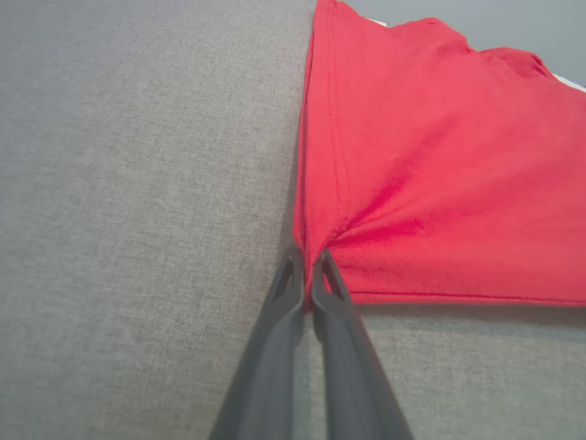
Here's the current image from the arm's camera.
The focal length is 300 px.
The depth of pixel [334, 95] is 19.3 cm.
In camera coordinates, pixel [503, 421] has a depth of 11.2 cm.
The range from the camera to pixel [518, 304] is 13.4 cm.
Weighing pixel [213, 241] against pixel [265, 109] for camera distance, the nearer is pixel [213, 241].
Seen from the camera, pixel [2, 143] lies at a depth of 13.9 cm.
